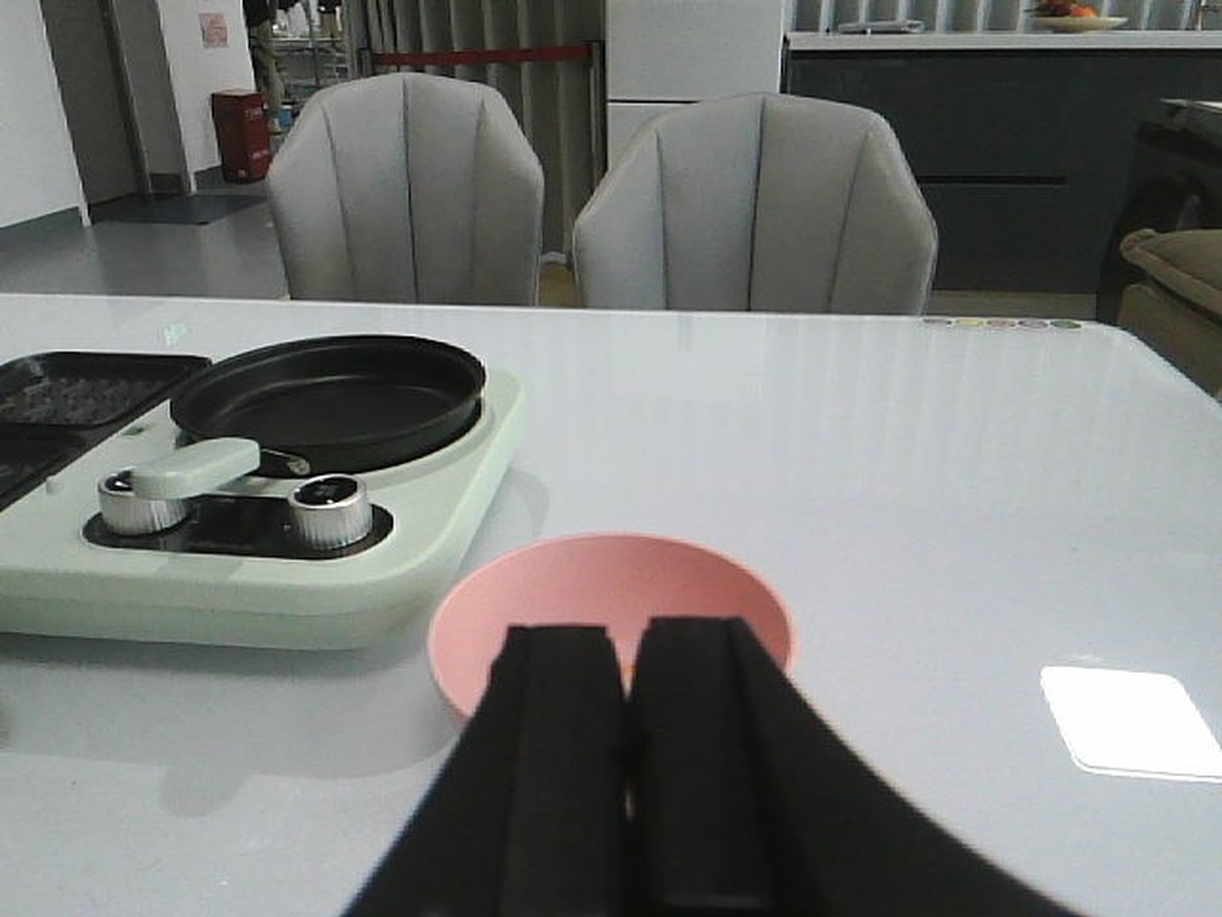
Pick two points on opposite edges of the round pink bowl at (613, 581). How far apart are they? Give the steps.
Real size ≈ 13.0 cm
Edge pixels: (428, 640), (769, 586)
Size in the image = √((769 − 428)² + (640 − 586)²) = 345 px
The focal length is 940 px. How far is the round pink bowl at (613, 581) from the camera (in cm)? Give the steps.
Distance from the camera = focal length × real size / size in the image = 940 × 13.0 / 345 = 35.4 cm
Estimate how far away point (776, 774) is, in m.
0.08
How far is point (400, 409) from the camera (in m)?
0.54
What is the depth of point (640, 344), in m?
0.82
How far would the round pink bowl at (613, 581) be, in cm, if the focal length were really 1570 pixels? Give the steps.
Distance from the camera = focal length × real size / size in the image = 1570 × 13.0 / 345 = 59.2 cm
